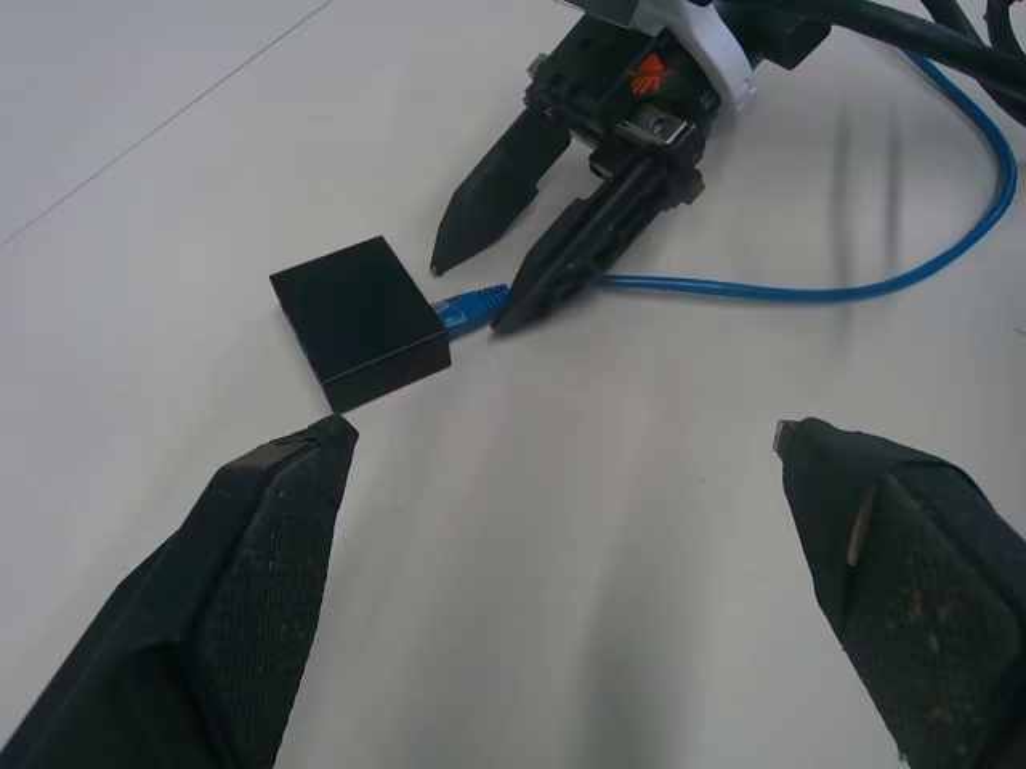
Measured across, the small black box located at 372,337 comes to 4.3 centimeters.
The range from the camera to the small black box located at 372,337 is 20.8 centimeters.
